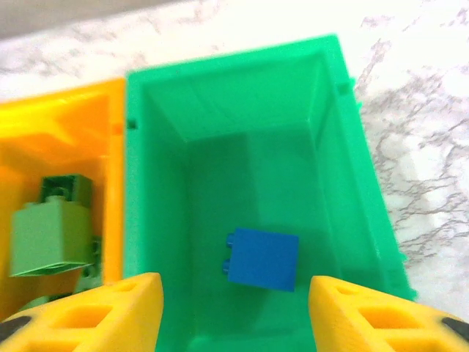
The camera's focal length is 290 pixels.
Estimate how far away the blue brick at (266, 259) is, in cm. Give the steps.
Real size ~ 3.7 cm
Edge pixels: (231, 255), (296, 264)
Size in the image = sqrt((296 - 231)**2 + (264 - 255)**2) = 66 px
Distance from the camera = focal length * real size / size in the image = 290 * 3.7 / 66 = 16.3 cm
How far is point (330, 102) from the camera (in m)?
0.15
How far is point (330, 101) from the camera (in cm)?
15.3
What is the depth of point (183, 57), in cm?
26.3
